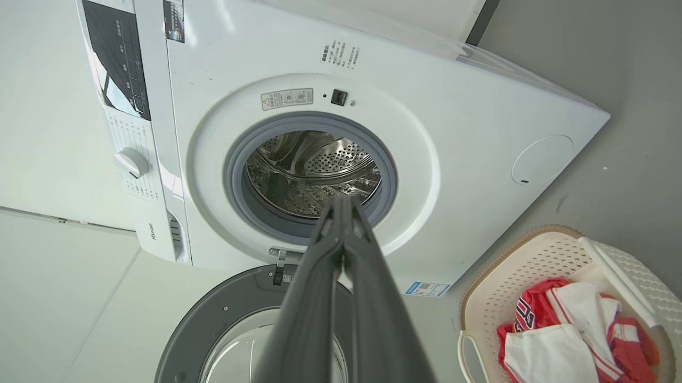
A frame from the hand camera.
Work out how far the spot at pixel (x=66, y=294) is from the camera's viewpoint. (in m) ~1.131 metres.
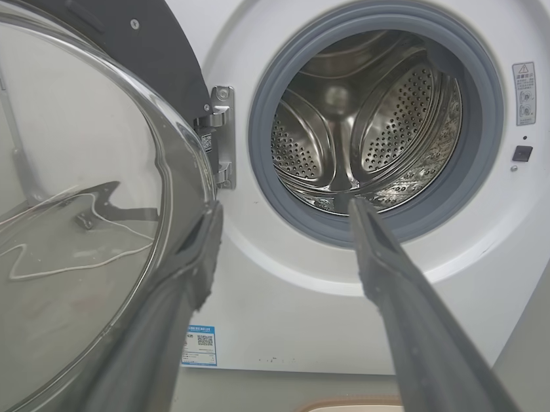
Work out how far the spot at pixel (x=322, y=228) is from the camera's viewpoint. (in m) ~0.499 metres.
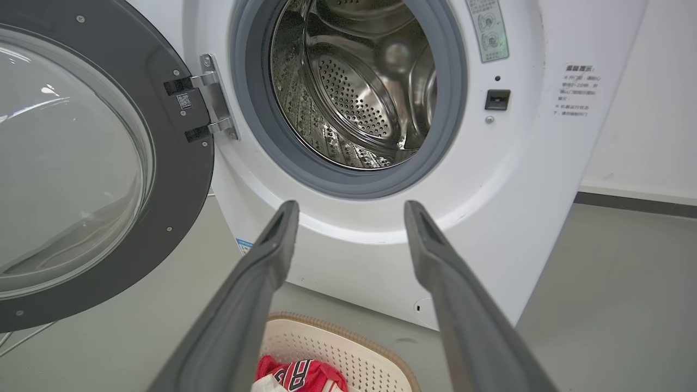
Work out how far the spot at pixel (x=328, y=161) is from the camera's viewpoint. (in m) ~0.516 metres.
